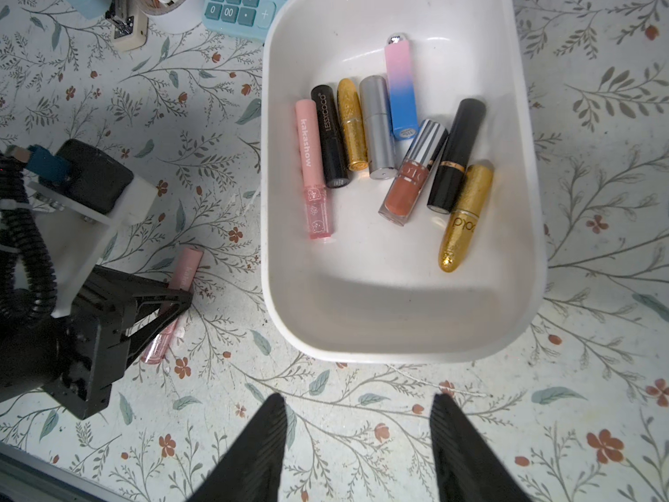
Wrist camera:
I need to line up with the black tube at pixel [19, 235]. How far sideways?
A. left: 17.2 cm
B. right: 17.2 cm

A

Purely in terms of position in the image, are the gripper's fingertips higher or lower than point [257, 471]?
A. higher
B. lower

A

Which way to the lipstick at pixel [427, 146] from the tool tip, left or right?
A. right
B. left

A

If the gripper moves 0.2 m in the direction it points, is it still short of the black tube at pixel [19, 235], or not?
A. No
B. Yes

A

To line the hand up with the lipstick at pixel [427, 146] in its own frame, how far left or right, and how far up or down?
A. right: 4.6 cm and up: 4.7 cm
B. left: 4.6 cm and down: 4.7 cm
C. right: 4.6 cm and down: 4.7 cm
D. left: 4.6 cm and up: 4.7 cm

A

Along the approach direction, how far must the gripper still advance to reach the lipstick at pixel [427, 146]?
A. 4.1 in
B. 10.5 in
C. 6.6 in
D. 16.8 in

C

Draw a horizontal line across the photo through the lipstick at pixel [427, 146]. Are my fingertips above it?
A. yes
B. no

B

